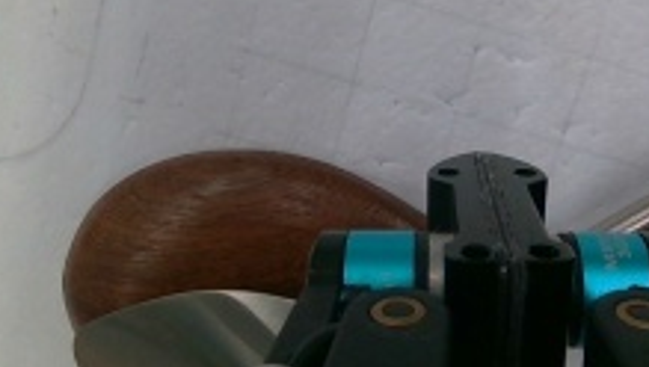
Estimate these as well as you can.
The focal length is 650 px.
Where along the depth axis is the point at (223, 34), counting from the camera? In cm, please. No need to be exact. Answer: 14 cm
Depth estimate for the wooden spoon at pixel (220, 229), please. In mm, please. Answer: 141 mm
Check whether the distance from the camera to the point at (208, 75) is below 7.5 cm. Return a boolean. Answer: false
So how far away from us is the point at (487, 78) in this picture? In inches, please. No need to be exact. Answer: 5 in
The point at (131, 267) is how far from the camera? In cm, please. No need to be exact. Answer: 15 cm
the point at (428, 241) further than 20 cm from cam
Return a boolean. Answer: false
